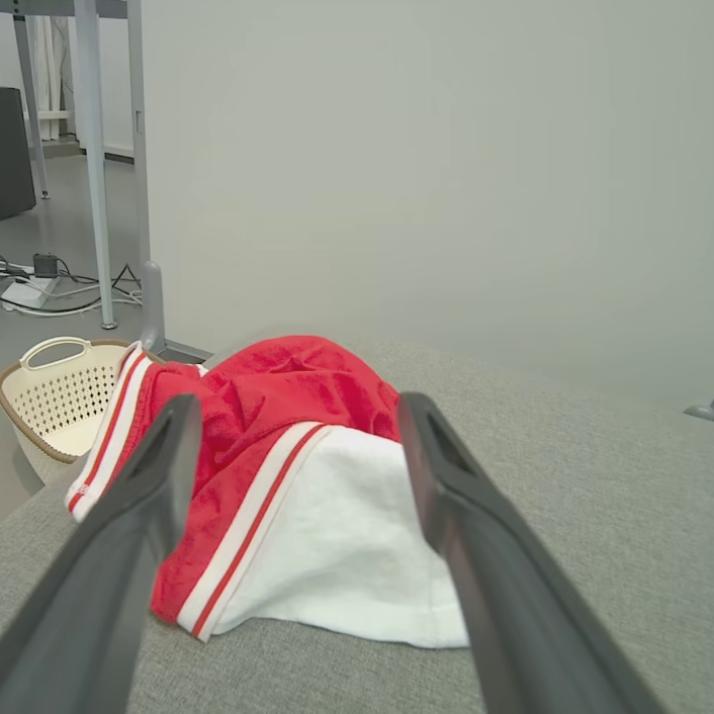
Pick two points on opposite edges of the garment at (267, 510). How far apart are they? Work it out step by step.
Real span ~ 15.0 cm
Opposite edges: (265, 616), (272, 340)
Span in the image = sqrt((272 - 265)**2 + (616 - 340)**2) = 276 px
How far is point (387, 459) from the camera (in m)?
0.218
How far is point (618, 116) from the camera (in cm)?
59.9
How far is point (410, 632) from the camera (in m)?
0.211
